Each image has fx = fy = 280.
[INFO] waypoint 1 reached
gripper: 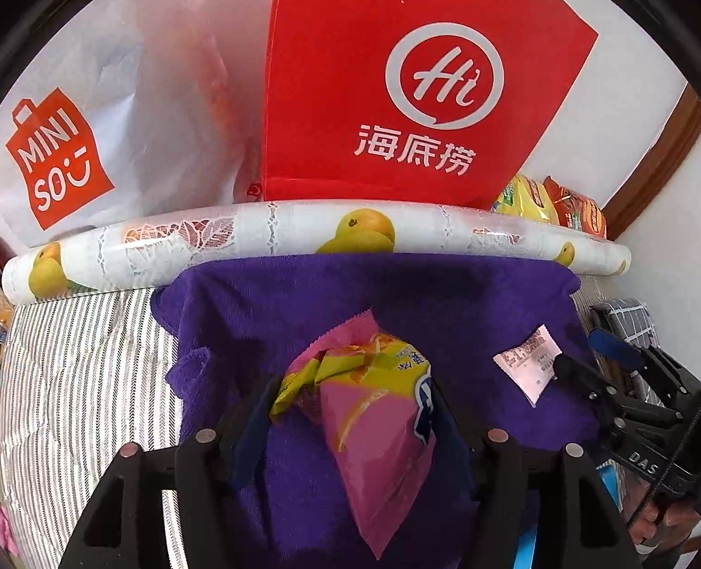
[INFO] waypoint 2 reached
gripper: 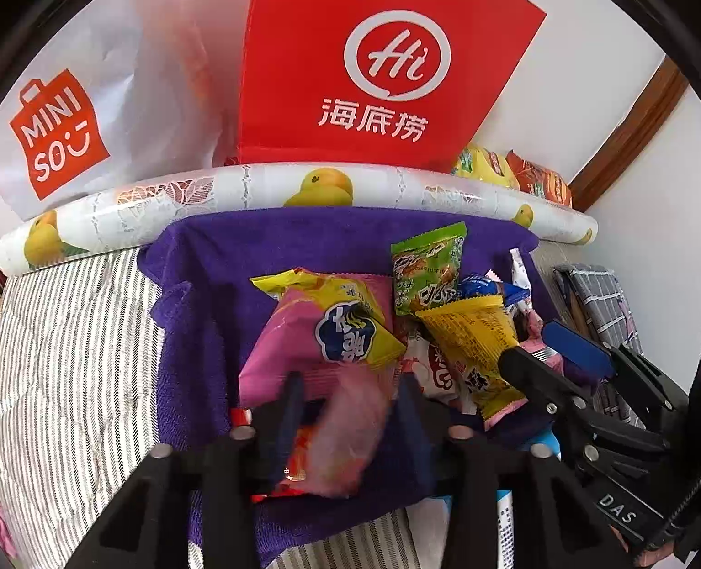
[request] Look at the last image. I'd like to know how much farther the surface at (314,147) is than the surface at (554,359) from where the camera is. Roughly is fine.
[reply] 57 millimeters
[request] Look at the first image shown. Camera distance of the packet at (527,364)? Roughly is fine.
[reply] 190 millimeters
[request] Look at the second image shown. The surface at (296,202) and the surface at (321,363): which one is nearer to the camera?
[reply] the surface at (321,363)
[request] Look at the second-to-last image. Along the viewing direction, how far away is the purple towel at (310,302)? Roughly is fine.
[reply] 183 millimeters
